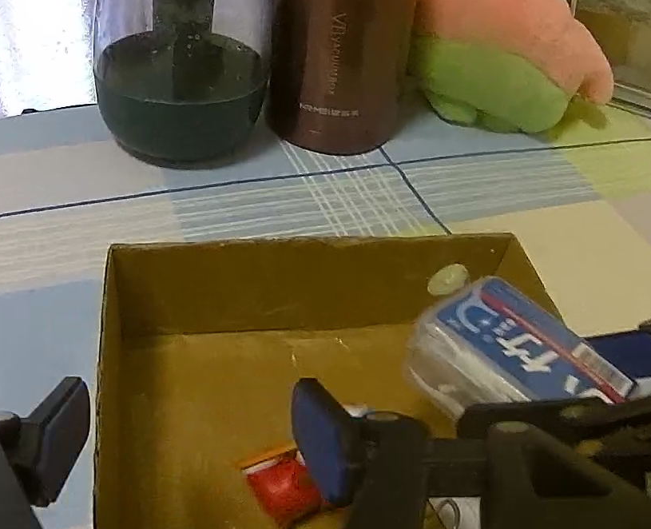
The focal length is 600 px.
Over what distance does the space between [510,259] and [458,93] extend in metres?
0.215

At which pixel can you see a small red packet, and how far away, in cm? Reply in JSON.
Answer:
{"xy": [286, 485], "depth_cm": 22.6}

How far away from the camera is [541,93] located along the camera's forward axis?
46.5cm

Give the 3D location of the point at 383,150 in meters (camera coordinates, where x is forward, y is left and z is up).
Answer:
(0.467, -0.048, 0.089)

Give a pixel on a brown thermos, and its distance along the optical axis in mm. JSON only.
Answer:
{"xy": [342, 17], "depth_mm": 385}

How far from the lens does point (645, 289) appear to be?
1.297 feet

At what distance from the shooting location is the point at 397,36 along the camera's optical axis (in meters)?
0.416

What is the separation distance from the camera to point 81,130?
42.4cm

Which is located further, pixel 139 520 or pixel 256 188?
pixel 256 188

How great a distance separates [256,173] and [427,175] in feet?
0.430

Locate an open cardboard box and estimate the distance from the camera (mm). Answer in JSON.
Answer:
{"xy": [306, 245], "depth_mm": 283}

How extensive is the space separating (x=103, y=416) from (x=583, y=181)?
0.433m

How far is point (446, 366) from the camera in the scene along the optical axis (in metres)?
0.203

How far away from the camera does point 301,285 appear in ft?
0.981

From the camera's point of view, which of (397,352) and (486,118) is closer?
(397,352)

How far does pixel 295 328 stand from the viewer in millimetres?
318

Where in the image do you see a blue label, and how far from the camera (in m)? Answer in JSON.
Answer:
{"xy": [514, 345], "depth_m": 0.202}

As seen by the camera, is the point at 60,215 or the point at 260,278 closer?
the point at 260,278

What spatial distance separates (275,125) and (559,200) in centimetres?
23.6

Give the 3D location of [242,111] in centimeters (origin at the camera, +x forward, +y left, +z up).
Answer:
(40.6, 5.6, 10.7)

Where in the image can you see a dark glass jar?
[182, 49]

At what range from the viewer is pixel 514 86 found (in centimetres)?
45.8
